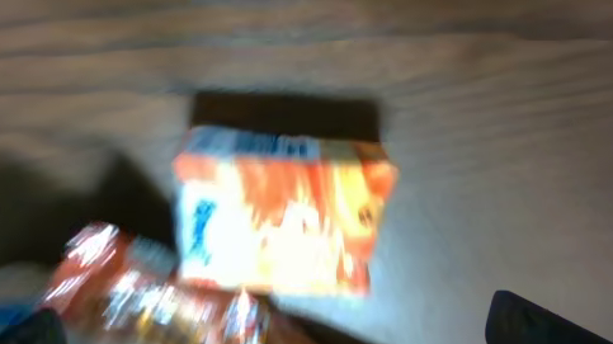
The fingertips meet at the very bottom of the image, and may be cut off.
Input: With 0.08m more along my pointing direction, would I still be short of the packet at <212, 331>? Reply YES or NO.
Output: NO
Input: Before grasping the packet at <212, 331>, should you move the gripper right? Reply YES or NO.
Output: NO
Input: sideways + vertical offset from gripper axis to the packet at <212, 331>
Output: left by 0.022m, then down by 0.047m
